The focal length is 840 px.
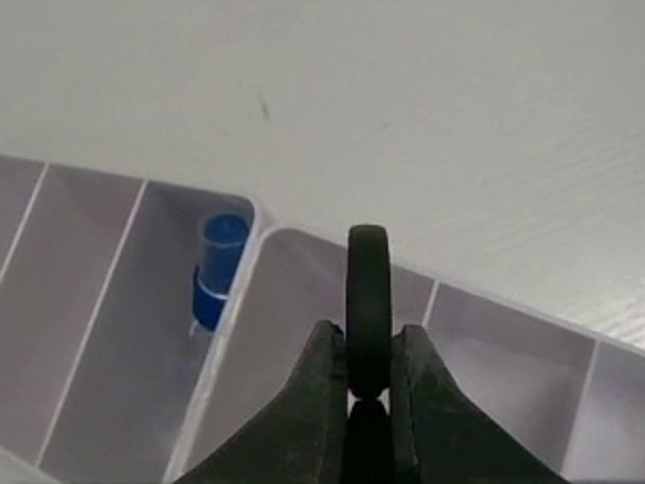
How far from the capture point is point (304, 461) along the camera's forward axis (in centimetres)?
8.7

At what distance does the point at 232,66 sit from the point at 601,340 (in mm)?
224

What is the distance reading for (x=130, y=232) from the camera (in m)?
0.263

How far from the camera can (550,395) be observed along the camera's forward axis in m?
0.330

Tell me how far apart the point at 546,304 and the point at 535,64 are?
0.108 m

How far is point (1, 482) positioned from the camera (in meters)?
0.374

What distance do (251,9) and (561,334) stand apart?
228 millimetres

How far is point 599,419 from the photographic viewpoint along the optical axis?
0.325 m

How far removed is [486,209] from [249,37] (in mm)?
140

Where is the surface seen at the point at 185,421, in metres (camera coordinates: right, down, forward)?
(-0.036, 0.047, 0.224)

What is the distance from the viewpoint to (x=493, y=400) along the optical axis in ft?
1.096

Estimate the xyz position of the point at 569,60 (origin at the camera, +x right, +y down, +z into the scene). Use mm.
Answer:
(110, -81, 362)

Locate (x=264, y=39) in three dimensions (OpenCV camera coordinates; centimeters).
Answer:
(-2.7, -9.6, 39.4)

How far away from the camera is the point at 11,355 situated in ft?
1.008

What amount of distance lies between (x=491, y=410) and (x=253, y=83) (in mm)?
182

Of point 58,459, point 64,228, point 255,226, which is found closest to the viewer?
point 255,226

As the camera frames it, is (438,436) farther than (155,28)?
No

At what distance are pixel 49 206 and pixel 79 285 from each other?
0.146ft

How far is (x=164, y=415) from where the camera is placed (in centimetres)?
30.0

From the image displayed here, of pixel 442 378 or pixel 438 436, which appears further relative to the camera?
pixel 442 378

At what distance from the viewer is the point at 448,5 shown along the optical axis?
379 millimetres

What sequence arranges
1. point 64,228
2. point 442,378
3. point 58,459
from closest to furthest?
point 442,378 < point 58,459 < point 64,228

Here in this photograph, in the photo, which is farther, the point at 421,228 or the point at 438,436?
the point at 421,228
